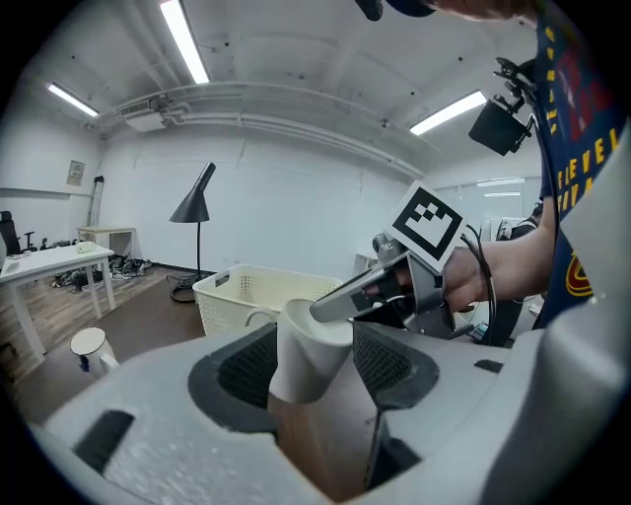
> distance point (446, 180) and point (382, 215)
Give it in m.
1.55m
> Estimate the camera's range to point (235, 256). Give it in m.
2.57m
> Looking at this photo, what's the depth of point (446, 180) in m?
2.20m
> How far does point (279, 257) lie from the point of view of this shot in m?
2.77m
